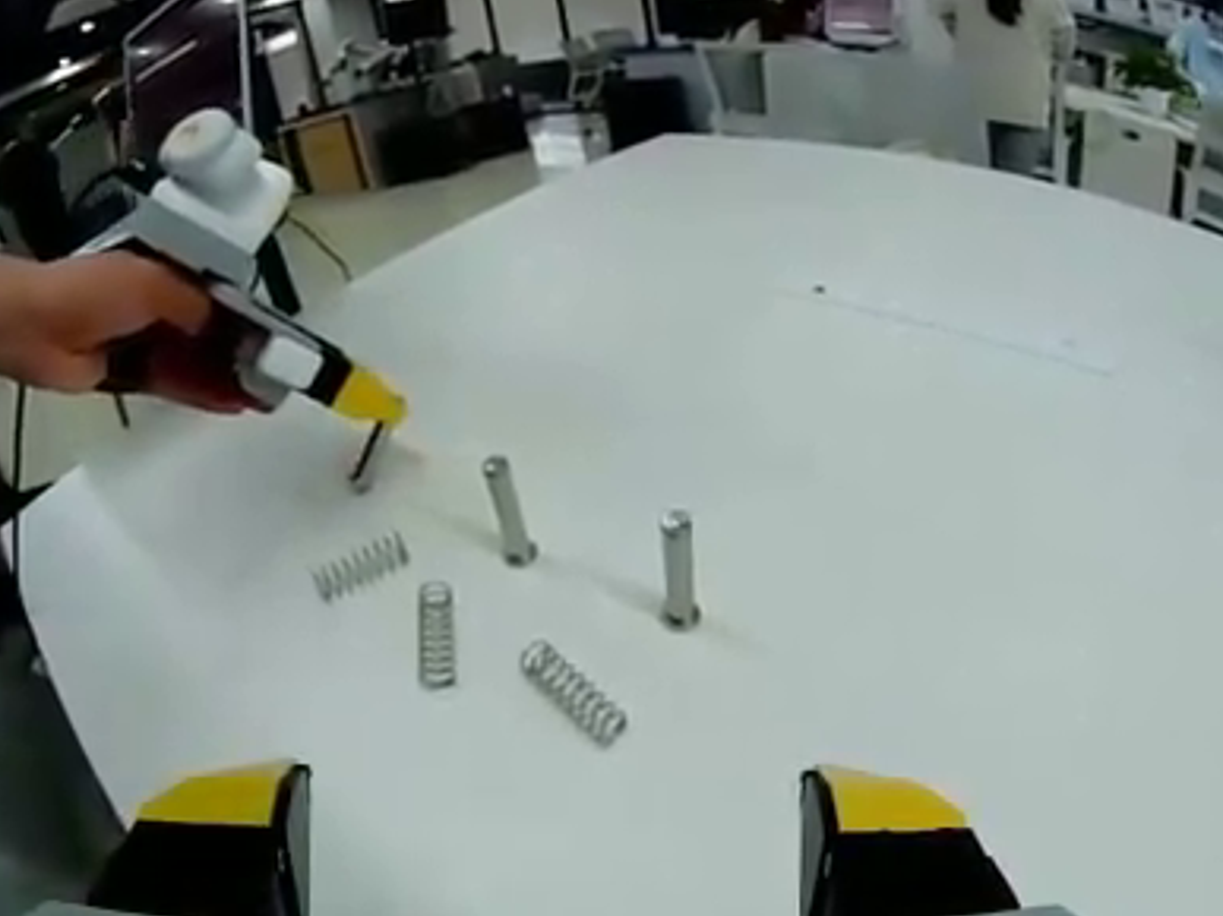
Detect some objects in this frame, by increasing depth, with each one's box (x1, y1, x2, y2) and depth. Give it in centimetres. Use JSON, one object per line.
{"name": "metal spring", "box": [518, 641, 629, 745], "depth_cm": 26.4}
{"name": "metal bolt", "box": [660, 509, 702, 632], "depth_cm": 27.3}
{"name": "metal spring", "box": [417, 581, 458, 689], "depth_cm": 28.9}
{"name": "metal bolt", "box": [484, 455, 537, 565], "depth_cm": 32.0}
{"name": "metal spring", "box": [313, 531, 411, 603], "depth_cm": 34.8}

